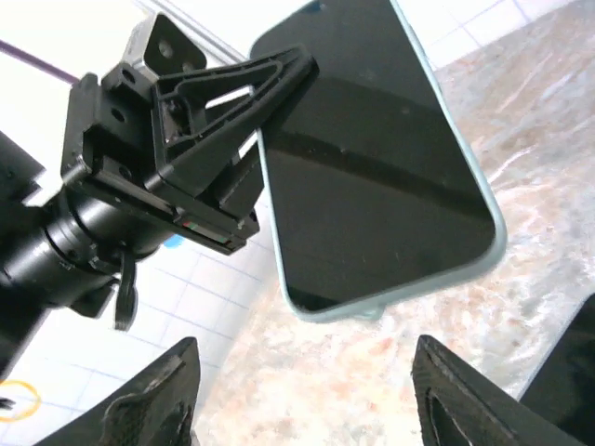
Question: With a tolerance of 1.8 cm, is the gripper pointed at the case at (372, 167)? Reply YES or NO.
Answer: NO

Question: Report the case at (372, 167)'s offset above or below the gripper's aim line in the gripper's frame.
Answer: Up by 3.5 cm.

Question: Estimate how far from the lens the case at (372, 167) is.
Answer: About 12.7 cm.

